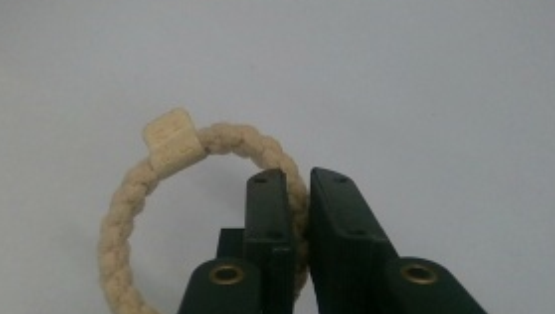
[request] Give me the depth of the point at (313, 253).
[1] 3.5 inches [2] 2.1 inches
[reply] [1]
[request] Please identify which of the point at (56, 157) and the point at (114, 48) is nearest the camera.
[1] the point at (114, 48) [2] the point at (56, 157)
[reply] [2]
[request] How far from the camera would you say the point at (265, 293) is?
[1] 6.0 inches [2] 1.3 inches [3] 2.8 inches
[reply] [3]
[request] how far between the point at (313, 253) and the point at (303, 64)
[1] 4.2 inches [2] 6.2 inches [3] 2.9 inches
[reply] [2]
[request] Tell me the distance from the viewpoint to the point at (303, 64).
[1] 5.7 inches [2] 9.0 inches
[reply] [2]
